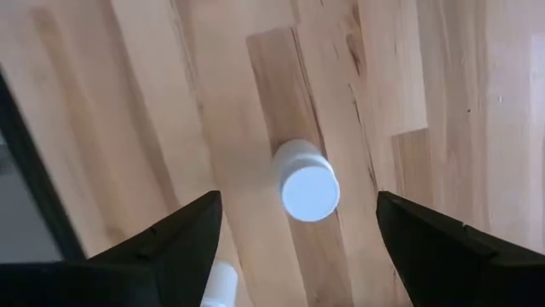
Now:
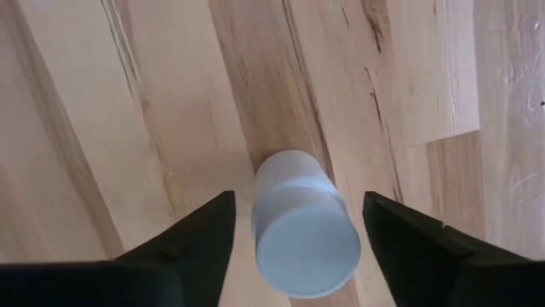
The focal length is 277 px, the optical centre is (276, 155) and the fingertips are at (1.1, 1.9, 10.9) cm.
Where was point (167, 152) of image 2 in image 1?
[213, 138]
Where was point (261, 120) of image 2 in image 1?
[278, 119]
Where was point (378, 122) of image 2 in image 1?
[358, 121]
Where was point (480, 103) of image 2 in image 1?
[427, 110]
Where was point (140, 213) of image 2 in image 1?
[192, 179]
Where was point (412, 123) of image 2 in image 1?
[381, 122]
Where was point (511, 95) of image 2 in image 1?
[448, 105]
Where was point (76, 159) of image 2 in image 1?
[151, 143]
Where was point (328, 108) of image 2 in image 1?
[324, 112]
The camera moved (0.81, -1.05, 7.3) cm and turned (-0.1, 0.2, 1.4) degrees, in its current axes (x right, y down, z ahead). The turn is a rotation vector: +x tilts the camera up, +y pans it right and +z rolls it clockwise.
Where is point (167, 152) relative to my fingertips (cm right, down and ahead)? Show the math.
Match in image 1: (213, 138)
Lens distortion: small
Corrected for the turn = (213, 138) rotated by (0.1, -0.2, -1.4) degrees = (212, 139)
Disparity in x = 212 − 167 = 45 px
Pixels from centre = 212 − 276 = -64 px
Depth = (focal length × move right − pixels from centre × move ahead) ÷ disparity = (277 × 0.81 − (-64) × 7.3) ÷ 45 = (224.37 − (-467.2)) ÷ 45 = 691.57 ÷ 45 = 15.4 cm
Right of the camera = (x − centre x) × depth ÷ focal length = (167 − 276) × 15.4 ÷ 277 = -6.1 cm
Down from the camera = (y − centre y) × depth ÷ focal length = (152 − 155) × 15.4 ÷ 277 = -0.2 cm
Offset = (right, down, depth) − fingertips = (-6.1, -0.2, 15.4) − (1.1, 1.9, 10.9) = (-7.2, -2.1, 4.5) cm
Between the fingers? no
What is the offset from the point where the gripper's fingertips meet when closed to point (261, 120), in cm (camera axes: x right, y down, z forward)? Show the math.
Match in image 1: (278, 119)
Lens distortion: small
Corrected for the turn = (278, 119) rotated by (0.1, -0.2, -1.4) degrees = (276, 118)
Disparity in x = 276 − 261 = 15 px
Pixels from centre = 276 − 276 = 0 px
Depth = (focal length × move right − pixels from centre × move ahead) ÷ disparity = (277 × 0.81 − 0 × 7.3) ÷ 15 = (224.37 − 0) ÷ 15 = 224.37 ÷ 15 = 15.0 cm
Right of the camera = (x − centre x) × depth ÷ focal length = (261 − 276) × 15.0 ÷ 277 = -0.8 cm
Down from the camera = (y − centre y) × depth ÷ focal length = (120 − 155) × 15.0 ÷ 277 = -1.9 cm
Offset = (right, down, depth) − fingertips = (-0.8, -1.9, 15.0) − (1.1, 1.9, 10.9) = (-1.9, -3.8, 4.1) cm
Between the fingers? no
